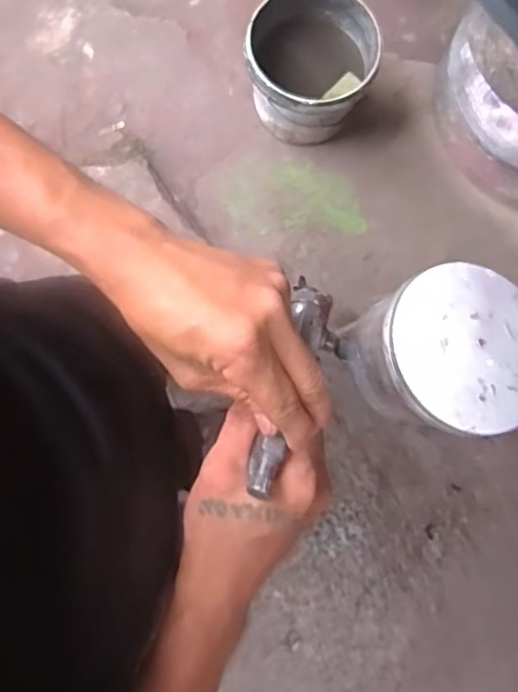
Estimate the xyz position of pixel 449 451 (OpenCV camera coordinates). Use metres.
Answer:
(0.445, 0.214, 1.435)

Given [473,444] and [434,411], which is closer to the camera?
[434,411]

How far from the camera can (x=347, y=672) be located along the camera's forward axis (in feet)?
4.706

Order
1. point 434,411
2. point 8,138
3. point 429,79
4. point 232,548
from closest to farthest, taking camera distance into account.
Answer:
point 434,411
point 8,138
point 232,548
point 429,79

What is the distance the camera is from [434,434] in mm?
1426

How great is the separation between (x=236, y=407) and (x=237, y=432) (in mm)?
18

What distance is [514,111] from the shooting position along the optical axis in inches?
42.43

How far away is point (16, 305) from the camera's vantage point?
0.407 m

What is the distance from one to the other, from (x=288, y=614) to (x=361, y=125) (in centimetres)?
116.2

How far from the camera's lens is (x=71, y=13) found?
4.618ft

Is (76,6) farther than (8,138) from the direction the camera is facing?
Yes

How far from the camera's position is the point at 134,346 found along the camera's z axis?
436 mm

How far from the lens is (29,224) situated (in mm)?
324

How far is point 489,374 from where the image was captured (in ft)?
0.908

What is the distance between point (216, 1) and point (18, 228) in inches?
55.85

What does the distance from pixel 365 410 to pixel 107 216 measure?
1.168 meters

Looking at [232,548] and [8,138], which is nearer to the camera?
[8,138]

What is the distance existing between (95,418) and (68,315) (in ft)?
0.243

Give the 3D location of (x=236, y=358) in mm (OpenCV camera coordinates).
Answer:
(-12, 2, 302)

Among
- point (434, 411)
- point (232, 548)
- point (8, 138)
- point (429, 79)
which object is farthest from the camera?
point (429, 79)

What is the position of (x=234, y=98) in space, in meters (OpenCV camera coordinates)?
(-0.068, -0.685, 1.420)

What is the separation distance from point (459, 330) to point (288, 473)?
5.73 inches

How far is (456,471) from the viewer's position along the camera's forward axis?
1443mm
